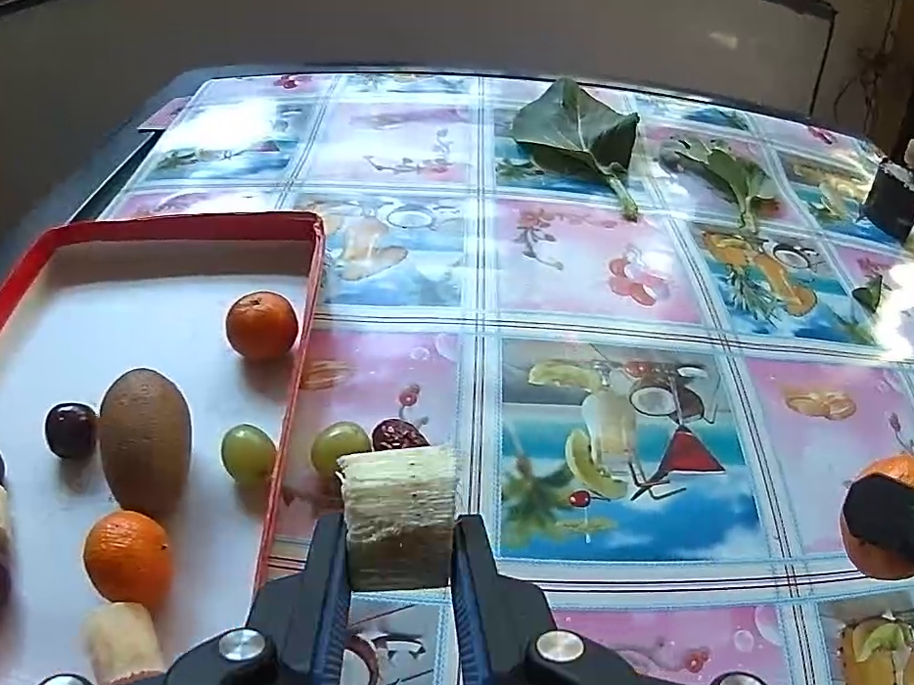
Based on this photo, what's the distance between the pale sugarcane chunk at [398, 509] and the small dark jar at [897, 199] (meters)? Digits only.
0.550
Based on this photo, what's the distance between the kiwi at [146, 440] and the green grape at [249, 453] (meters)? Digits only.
0.042
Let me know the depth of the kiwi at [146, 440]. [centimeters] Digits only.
21.5
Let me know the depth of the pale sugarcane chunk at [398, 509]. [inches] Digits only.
4.5
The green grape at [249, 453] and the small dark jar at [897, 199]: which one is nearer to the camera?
green grape
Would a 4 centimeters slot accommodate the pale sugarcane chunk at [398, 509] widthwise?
yep
